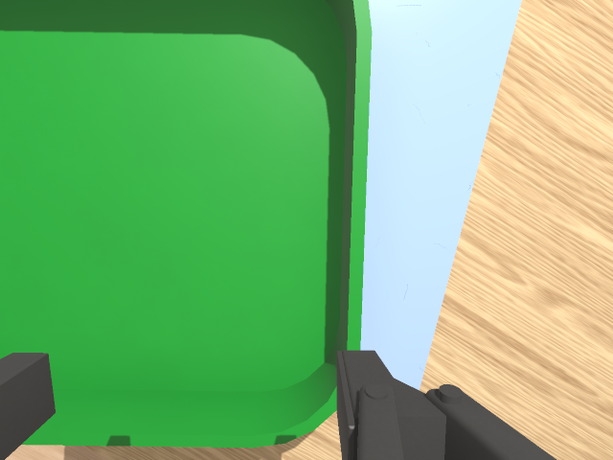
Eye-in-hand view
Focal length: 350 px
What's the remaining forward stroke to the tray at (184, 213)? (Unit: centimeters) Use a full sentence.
Depth-wise, along the approach, the tray at (184, 213) lies in front of the fingers by 13.7 centimeters.
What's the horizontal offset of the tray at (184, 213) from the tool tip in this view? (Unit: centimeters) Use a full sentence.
The arm's lateral step to align the jaws with the tray at (184, 213) is 4.9 centimeters to the left.
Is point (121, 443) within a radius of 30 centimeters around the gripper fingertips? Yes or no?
yes
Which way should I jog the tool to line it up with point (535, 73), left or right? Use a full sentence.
To bring the tool in line with point (535, 73), nudge it right.
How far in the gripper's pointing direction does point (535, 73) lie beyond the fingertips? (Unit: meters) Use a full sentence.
Projected onto the approach axis, the distance from the fingertips to point (535, 73) comes to 0.145 meters.
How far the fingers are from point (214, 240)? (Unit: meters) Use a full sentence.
The distance from the fingertips to point (214, 240) is 0.141 meters.
